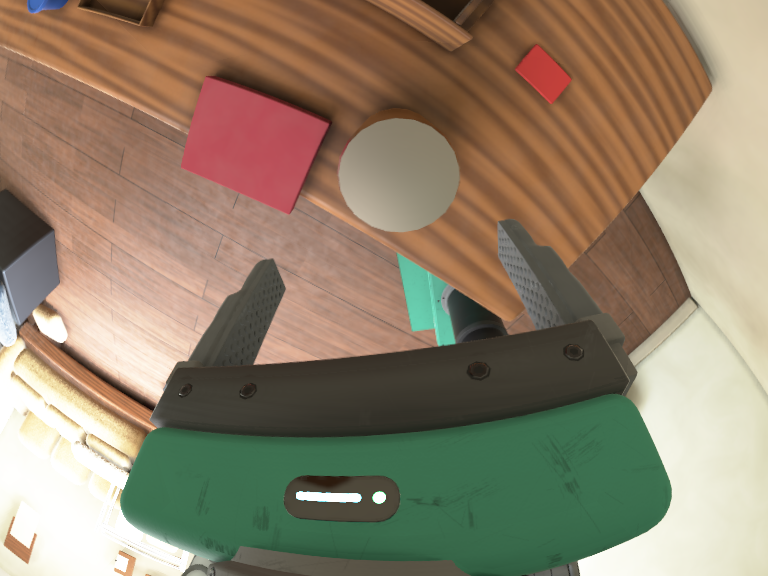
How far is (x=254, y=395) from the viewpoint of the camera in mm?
63

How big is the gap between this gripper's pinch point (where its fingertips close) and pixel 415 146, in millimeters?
118

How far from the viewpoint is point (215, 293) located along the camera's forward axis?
1402 millimetres

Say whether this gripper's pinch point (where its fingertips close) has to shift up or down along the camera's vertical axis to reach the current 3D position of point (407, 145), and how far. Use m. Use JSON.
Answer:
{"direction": "up", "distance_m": 0.092}

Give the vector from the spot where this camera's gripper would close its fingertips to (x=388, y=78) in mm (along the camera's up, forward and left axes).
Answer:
(206, 131, -4)

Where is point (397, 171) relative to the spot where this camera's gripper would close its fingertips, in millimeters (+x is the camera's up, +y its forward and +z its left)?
(75, 82, -10)

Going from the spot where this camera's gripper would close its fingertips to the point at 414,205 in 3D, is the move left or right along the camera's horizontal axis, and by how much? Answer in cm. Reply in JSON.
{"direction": "right", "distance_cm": 2.5}

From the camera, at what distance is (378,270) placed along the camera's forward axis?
1.311 m

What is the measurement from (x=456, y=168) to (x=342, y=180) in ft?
0.297

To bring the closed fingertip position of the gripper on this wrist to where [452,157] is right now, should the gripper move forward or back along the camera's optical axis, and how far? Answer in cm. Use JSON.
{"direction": "forward", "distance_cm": 7.4}

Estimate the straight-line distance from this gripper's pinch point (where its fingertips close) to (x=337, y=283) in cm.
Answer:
121.8

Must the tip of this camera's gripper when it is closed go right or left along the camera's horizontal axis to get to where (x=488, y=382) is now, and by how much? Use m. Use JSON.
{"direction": "right", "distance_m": 0.019}

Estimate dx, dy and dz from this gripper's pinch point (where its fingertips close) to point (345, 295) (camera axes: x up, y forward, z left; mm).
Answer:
(-49, 1238, 171)

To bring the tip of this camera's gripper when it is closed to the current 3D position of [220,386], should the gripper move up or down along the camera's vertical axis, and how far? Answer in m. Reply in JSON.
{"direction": "down", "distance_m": 0.040}

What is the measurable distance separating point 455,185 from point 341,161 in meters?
0.092

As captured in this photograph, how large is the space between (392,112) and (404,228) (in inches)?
4.07

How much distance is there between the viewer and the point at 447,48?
25.1cm

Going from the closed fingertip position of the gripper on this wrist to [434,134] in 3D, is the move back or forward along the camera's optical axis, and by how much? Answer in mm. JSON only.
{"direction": "forward", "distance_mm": 64}

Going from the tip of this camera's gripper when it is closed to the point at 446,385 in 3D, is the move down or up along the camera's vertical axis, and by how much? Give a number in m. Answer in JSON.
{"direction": "down", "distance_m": 0.034}

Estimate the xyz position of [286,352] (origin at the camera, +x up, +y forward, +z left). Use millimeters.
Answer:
(-348, 1623, 526)
